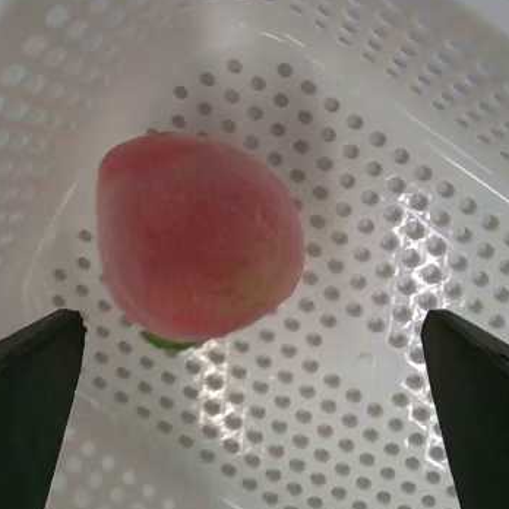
From the end effector fingertips to the white basket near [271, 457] it is 5 in.
